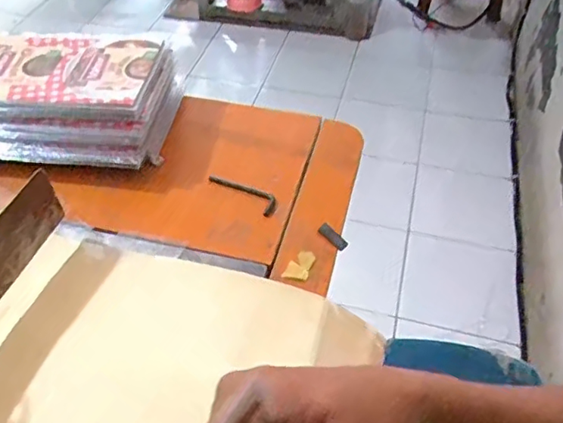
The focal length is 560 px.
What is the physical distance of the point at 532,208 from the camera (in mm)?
1518

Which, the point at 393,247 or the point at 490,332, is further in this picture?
the point at 393,247

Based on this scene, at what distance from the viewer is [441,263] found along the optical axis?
5.259ft

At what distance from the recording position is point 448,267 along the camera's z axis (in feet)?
5.215

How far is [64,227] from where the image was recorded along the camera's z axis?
510mm

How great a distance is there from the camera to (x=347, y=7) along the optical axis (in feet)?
8.384

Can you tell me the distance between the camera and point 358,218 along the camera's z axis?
1606mm

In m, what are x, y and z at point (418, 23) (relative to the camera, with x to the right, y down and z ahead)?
(0.622, -0.851, 2.595)

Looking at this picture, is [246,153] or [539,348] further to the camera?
[539,348]

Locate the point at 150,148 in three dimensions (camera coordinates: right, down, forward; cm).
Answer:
(-13.1, -6.3, 55.3)

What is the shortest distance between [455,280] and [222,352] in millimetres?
1276

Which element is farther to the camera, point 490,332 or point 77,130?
point 490,332

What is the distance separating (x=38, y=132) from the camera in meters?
0.548

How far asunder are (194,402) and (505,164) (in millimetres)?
1447

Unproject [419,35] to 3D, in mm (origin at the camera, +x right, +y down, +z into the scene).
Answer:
(620, -792, 2569)

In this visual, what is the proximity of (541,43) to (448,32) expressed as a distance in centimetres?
66.5

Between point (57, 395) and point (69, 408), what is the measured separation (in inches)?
0.53

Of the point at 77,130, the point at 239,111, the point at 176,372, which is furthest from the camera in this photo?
the point at 239,111

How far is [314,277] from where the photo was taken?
19.04 inches

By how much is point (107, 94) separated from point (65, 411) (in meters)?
0.297

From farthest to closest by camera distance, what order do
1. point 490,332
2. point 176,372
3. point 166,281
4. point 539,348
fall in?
1. point 490,332
2. point 539,348
3. point 166,281
4. point 176,372

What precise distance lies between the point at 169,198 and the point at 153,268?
3.41 inches

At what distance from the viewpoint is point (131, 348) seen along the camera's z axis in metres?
0.424
